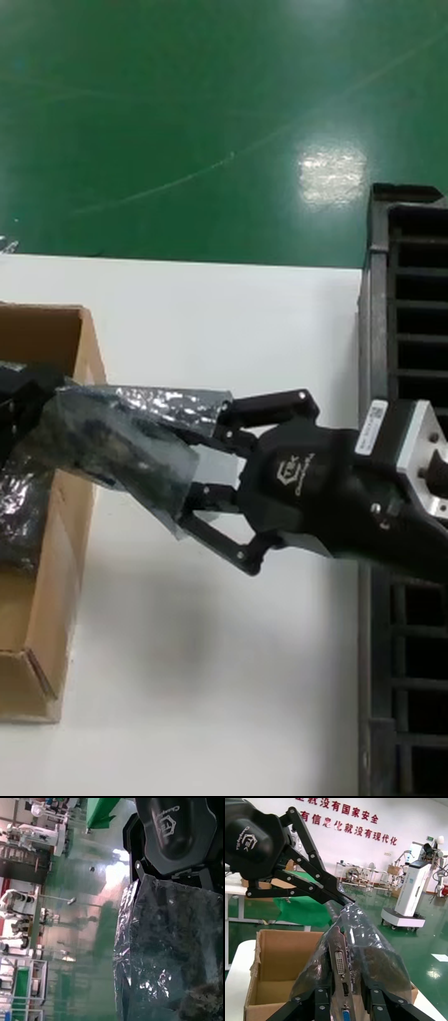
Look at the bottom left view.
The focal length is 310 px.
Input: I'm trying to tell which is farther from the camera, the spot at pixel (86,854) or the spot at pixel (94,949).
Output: Measured from the camera, the farther of the spot at pixel (86,854) and the spot at pixel (94,949) is the spot at pixel (86,854).
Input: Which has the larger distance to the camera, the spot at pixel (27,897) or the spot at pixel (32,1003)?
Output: Comparing how far the spot at pixel (27,897) and the spot at pixel (32,1003) are from the camera, the farther is the spot at pixel (32,1003).
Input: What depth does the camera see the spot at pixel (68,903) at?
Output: From the viewpoint of this photo, the spot at pixel (68,903) is 572 cm away.
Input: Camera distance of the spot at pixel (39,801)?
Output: By my estimate, the spot at pixel (39,801) is 623 cm from the camera.
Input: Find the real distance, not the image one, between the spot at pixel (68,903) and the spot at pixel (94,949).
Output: The distance of the spot at pixel (68,903) from the spot at pixel (94,949) is about 200 cm.
